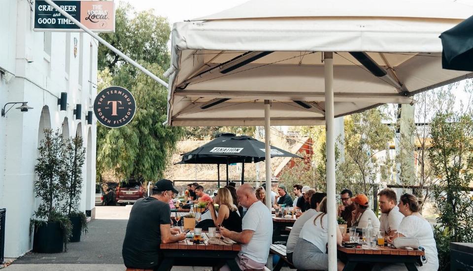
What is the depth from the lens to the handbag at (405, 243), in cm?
570.7
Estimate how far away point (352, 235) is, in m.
6.297
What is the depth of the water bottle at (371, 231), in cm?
607.0
